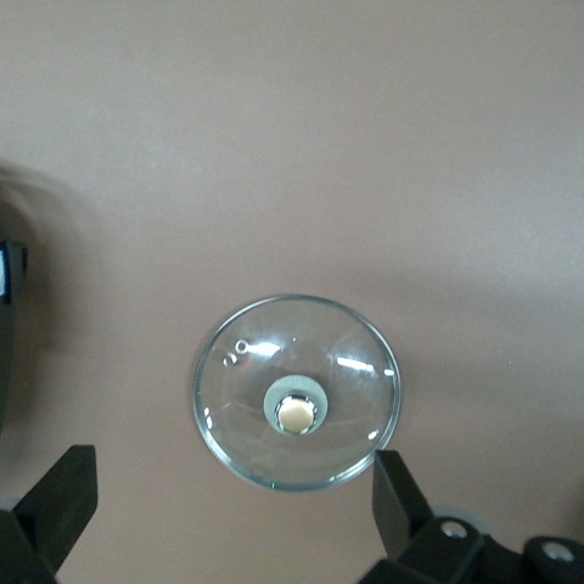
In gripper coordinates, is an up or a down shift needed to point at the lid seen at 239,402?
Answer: down
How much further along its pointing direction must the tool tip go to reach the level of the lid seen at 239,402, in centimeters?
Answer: 38.9 cm
